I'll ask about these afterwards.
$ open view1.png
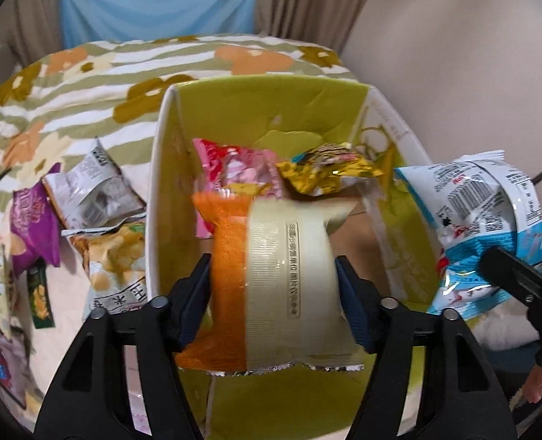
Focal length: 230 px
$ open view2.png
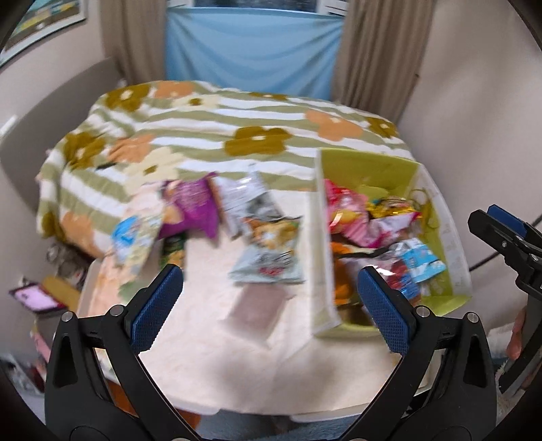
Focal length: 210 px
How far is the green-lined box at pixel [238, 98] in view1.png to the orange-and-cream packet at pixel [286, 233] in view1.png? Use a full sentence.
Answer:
Between the green-lined box at pixel [238, 98] in view1.png and the orange-and-cream packet at pixel [286, 233] in view1.png, the distance is 19.2 cm.
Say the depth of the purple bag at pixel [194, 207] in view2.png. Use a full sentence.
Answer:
The purple bag at pixel [194, 207] in view2.png has a depth from the camera of 32.7 cm.
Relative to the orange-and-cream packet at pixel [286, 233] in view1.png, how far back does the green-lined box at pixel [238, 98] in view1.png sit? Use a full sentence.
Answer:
Along the viewing axis, the green-lined box at pixel [238, 98] in view1.png lies beyond the orange-and-cream packet at pixel [286, 233] in view1.png by 12.8 cm.
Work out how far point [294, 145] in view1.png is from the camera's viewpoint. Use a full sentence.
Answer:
Looking through the camera, point [294, 145] in view1.png is about 29.3 cm away.
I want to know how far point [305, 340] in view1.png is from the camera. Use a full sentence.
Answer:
Measured from the camera, point [305, 340] in view1.png is 8.1 cm away.
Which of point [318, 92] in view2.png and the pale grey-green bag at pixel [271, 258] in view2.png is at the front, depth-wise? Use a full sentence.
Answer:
Of point [318, 92] in view2.png and the pale grey-green bag at pixel [271, 258] in view2.png, the one in front from the camera's view is the pale grey-green bag at pixel [271, 258] in view2.png.
